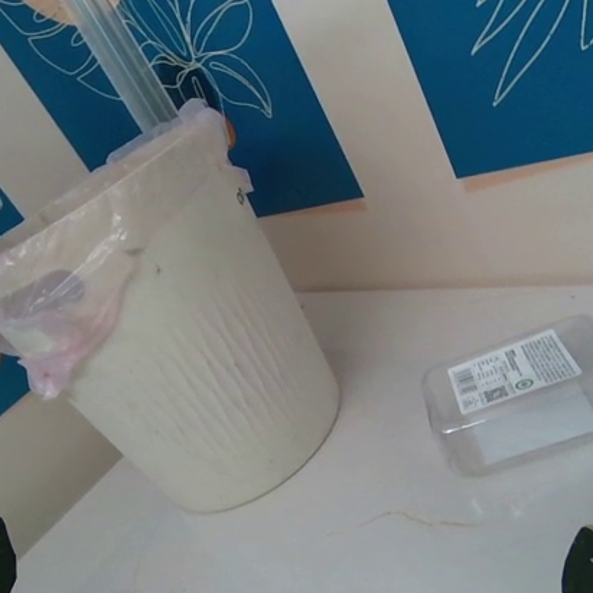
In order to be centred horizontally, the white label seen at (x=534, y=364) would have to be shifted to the left.
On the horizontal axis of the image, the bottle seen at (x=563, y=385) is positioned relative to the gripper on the right.
